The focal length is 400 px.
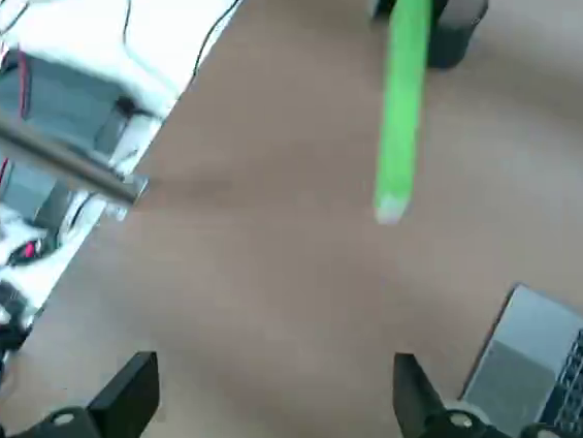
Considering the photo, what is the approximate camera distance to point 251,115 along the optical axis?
2.165 ft

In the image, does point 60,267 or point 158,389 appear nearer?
point 158,389

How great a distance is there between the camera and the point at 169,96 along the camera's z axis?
698mm

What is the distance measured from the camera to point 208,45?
711 mm

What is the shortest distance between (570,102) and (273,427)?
0.638 meters

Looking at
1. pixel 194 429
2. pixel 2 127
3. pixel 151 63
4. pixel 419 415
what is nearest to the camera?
pixel 419 415

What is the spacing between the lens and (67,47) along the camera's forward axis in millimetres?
757

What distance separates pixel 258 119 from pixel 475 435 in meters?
0.613

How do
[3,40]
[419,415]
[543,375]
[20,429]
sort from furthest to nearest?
[3,40] > [20,429] > [543,375] > [419,415]

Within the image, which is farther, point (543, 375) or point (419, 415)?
point (543, 375)

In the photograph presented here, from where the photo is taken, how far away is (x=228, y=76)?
68.2 centimetres

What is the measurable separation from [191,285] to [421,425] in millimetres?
545

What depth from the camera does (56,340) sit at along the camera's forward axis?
62.9cm

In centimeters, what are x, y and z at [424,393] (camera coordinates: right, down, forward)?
(3.7, 4.8, 10.8)

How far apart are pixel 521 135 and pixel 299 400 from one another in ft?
1.645

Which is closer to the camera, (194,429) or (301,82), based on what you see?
(194,429)

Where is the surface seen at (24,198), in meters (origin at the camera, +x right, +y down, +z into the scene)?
(-0.420, -0.031, 0.635)

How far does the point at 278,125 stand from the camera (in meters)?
0.648

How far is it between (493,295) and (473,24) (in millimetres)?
379

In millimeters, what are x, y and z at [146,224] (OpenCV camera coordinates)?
(-233, 9, 646)

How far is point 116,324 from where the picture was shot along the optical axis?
61.9 cm

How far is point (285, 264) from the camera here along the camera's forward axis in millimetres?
598

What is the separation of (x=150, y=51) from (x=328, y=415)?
0.673 metres
